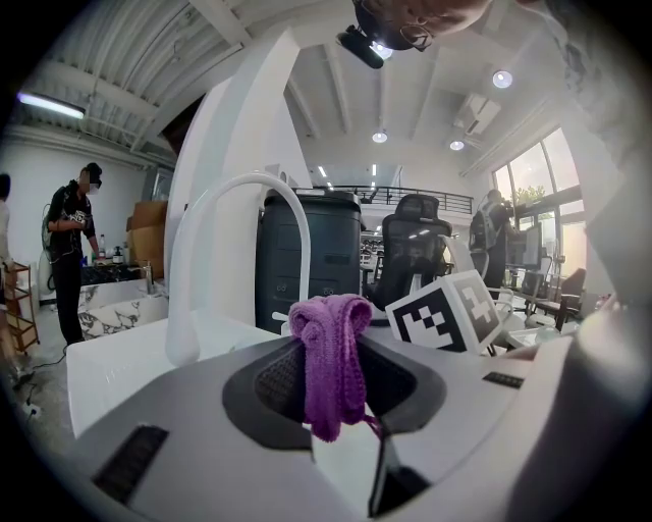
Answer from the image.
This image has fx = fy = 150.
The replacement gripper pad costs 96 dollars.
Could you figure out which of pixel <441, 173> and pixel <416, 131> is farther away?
pixel <441, 173>
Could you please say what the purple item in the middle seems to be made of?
It seems to be made of a soft, textured fabric.
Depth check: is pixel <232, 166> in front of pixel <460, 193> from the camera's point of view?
yes
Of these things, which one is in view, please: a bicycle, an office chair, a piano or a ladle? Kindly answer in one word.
Chair
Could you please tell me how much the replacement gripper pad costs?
96 dollars
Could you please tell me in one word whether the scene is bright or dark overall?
Bright
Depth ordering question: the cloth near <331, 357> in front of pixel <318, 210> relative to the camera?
yes
